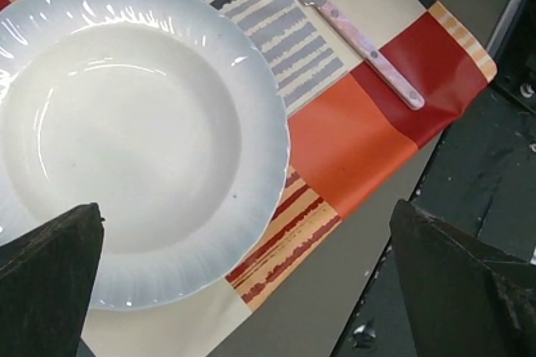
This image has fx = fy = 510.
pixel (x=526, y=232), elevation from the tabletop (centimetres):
0
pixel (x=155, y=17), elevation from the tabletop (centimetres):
3
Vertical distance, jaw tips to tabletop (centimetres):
20
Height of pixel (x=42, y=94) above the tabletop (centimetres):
2
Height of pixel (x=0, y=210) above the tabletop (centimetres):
3
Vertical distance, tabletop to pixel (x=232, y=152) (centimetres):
3
